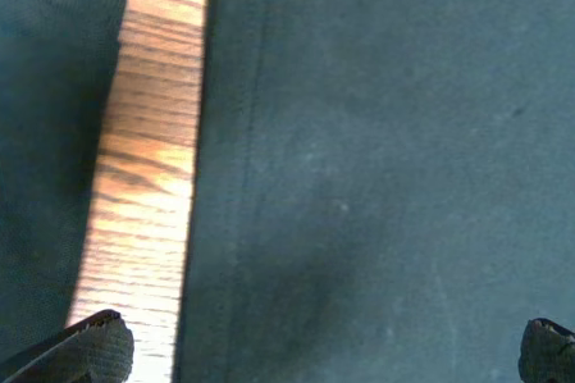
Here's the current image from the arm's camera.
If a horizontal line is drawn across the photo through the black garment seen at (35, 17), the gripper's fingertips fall below it.
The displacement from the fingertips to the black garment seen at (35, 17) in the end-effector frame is 8.7 centimetres left, 6.3 centimetres up and 6.3 centimetres forward.
